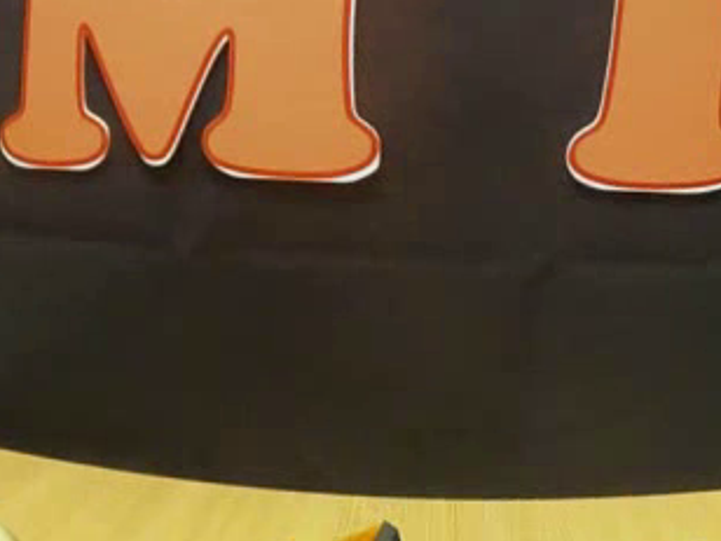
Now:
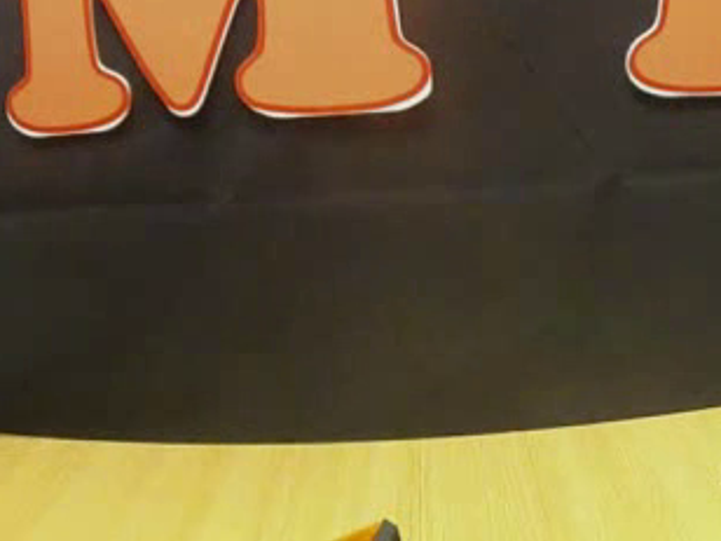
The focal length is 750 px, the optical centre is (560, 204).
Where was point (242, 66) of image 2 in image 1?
[210, 125]
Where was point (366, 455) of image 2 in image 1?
[298, 505]
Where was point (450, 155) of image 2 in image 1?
[395, 227]
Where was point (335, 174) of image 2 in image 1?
[286, 235]
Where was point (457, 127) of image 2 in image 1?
[403, 201]
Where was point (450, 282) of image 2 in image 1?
[385, 347]
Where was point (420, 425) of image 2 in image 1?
[348, 481]
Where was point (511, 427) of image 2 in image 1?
[436, 493]
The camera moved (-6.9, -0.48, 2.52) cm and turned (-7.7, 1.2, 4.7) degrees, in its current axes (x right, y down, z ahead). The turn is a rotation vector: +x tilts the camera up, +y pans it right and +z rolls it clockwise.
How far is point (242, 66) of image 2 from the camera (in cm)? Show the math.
In image 1: (210, 125)
Lens distortion: too large to triangulate
Depth ≈ 53.9 cm
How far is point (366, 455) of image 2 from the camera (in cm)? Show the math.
In image 1: (298, 505)
Lens distortion: too large to triangulate
Depth ≈ 68.5 cm
